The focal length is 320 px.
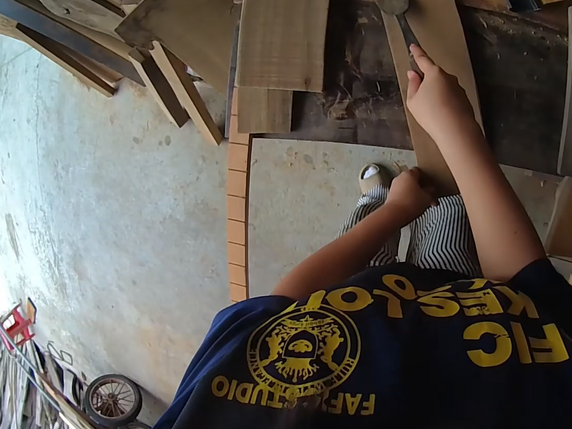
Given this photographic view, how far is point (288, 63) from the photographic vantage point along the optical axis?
490 millimetres

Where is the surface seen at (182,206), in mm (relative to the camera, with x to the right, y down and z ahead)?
(-556, -48, 1637)

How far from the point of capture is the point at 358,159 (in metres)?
1.270

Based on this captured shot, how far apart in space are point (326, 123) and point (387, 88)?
0.122 metres

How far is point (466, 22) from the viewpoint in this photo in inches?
16.00

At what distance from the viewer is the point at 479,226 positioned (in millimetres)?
305

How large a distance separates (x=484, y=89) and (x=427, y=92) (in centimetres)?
20.2

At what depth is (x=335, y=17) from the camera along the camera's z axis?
18.77 inches

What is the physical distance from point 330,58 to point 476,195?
35.4 cm

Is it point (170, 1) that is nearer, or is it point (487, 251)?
point (487, 251)

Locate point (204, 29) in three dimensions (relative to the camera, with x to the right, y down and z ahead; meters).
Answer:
(-0.253, -0.508, 0.761)

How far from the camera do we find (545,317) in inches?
7.56

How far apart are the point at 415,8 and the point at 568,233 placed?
0.500 meters

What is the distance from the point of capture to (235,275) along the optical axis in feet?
2.277

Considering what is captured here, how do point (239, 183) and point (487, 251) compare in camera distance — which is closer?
point (487, 251)

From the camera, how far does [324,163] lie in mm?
1338

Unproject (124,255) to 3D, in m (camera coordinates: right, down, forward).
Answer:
(-1.075, 0.242, 1.884)

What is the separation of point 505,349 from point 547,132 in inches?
18.39

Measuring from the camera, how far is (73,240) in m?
2.058

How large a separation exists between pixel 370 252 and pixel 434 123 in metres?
0.194
